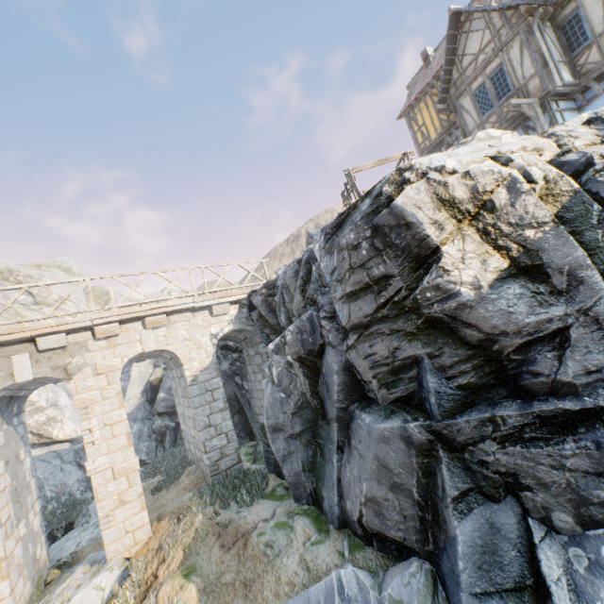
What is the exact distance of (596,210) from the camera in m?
4.43

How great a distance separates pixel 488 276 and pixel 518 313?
0.72m

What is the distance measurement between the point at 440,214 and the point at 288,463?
722 cm

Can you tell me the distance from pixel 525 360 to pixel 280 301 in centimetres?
672

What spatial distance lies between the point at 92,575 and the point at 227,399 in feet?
24.0

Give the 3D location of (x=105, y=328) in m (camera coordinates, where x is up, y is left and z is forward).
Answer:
(-0.82, 6.00, 9.21)

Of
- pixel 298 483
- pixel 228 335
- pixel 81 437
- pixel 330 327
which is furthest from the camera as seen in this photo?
pixel 81 437

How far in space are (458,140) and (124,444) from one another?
21780 mm

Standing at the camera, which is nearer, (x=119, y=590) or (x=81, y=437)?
(x=119, y=590)

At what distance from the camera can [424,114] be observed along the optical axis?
18.8 meters

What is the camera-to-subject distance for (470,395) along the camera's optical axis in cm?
520

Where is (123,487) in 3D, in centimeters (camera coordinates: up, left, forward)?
(-533, 514, 867)

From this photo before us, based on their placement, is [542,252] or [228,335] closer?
[542,252]

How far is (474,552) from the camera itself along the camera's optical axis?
4477 mm

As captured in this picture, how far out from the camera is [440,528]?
503 centimetres

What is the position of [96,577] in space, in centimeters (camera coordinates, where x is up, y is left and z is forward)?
(-695, 519, 763)

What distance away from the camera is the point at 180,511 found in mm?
9109

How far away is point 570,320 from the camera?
4367 millimetres

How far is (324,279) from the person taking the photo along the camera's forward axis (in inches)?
296

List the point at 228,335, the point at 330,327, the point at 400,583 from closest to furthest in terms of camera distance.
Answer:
1. the point at 400,583
2. the point at 330,327
3. the point at 228,335

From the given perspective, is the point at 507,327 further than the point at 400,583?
No

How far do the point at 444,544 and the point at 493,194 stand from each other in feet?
18.9

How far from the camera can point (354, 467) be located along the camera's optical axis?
6273 millimetres
